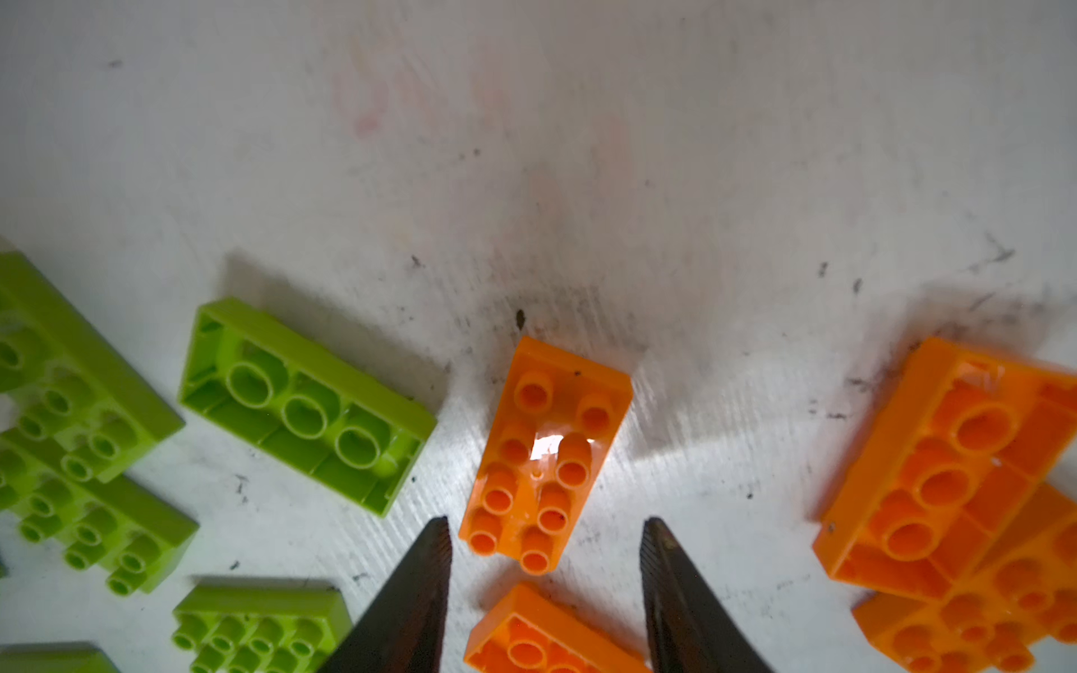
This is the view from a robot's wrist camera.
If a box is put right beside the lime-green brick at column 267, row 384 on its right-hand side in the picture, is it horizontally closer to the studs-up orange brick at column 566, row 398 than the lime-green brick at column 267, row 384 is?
yes
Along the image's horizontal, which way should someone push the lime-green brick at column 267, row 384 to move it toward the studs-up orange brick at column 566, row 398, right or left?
right
